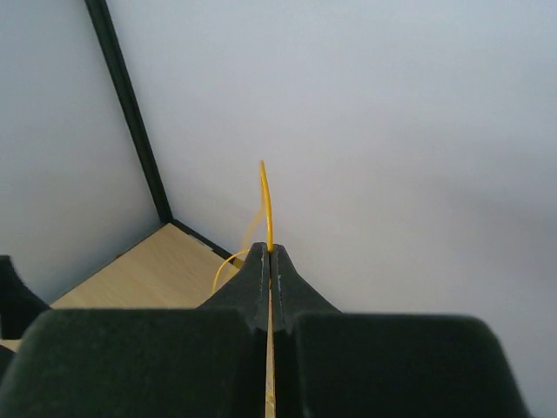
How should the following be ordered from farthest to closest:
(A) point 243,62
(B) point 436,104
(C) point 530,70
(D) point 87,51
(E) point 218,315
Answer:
1. (D) point 87,51
2. (A) point 243,62
3. (B) point 436,104
4. (C) point 530,70
5. (E) point 218,315

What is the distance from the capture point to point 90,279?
0.833 meters

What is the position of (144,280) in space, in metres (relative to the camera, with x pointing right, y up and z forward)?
(-0.328, -0.168, 0.823)

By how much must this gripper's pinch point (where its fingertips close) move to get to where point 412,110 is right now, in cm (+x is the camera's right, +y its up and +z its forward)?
(15.5, 13.2, 23.6)

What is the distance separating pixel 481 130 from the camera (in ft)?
1.152

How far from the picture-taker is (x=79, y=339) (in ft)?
0.104

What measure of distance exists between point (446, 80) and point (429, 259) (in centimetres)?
25.3

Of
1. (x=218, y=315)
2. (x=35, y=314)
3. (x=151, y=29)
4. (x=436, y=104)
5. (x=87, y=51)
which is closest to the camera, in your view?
(x=218, y=315)

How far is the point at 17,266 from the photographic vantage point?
0.738 meters

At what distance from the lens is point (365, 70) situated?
0.396 metres

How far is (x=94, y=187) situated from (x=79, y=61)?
0.281 metres

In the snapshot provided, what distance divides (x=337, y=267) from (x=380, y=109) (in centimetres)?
32.8

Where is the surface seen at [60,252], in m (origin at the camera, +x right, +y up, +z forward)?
(-0.522, -0.097, 0.802)

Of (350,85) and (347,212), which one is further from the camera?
(347,212)

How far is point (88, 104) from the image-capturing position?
732 mm

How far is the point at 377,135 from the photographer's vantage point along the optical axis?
0.433 meters

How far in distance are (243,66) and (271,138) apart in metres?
0.118

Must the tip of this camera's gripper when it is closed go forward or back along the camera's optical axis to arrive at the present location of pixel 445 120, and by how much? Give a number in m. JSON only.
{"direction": "forward", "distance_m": 0.221}

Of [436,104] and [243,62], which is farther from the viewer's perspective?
[243,62]

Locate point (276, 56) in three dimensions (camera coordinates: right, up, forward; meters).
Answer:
(-0.006, 0.211, 0.464)

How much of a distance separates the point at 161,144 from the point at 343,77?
53.6 cm

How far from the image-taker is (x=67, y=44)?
66.1 centimetres

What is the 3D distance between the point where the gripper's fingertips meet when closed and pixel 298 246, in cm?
54.4

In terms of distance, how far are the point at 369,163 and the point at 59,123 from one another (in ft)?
2.085

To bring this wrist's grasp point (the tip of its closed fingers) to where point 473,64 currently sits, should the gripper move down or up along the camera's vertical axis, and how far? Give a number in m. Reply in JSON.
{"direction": "up", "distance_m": 0.158}

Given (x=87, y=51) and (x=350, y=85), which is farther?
(x=87, y=51)

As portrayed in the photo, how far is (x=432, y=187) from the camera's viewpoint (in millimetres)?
424
